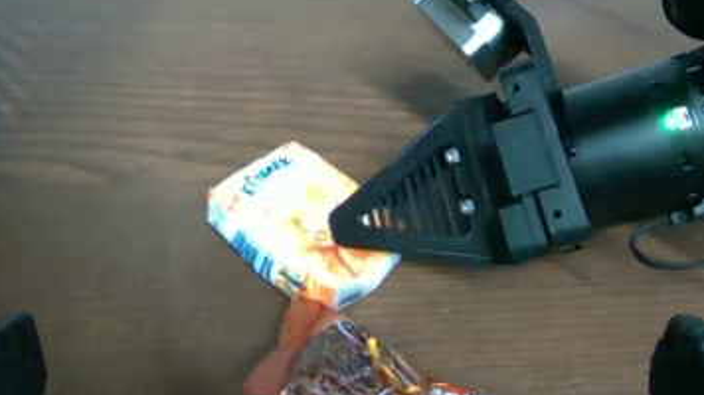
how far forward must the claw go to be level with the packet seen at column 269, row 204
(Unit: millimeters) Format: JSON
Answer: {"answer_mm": 165}
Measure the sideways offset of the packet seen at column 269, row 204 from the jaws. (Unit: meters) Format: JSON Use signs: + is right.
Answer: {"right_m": -0.032}
